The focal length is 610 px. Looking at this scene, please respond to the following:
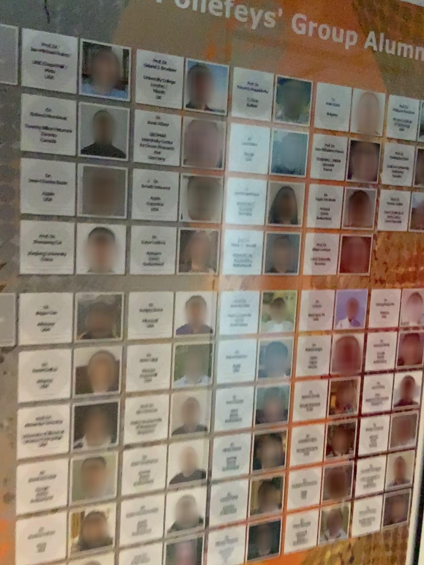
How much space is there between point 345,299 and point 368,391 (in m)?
0.19

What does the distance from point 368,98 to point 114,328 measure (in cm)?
58

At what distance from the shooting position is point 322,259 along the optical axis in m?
1.04

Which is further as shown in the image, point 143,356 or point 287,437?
point 287,437

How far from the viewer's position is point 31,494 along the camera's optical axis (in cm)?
85

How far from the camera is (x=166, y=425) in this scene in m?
0.94

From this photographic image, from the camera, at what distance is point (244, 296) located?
978 millimetres

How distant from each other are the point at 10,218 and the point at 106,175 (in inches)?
5.6

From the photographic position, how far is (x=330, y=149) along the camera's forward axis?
1021 mm

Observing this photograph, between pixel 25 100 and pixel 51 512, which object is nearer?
pixel 25 100

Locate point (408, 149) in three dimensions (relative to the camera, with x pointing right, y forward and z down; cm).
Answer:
(35, 110, -24)

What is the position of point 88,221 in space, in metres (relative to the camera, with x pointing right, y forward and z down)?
(-0.17, 0.85, -0.08)

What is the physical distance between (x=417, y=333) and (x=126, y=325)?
0.59 metres

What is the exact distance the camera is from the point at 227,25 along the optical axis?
909 millimetres

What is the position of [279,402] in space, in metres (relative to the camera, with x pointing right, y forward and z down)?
(0.11, 1.03, 0.20)

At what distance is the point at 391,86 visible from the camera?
3.50 feet

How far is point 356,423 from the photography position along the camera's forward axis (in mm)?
1120

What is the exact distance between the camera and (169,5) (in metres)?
0.87

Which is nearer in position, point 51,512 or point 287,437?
point 51,512

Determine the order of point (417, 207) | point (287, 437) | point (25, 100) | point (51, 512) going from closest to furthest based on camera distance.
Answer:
point (25, 100)
point (51, 512)
point (287, 437)
point (417, 207)

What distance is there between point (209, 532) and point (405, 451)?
0.43 meters

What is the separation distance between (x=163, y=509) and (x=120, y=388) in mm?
218

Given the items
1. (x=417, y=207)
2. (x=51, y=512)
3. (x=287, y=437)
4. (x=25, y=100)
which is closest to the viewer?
(x=25, y=100)
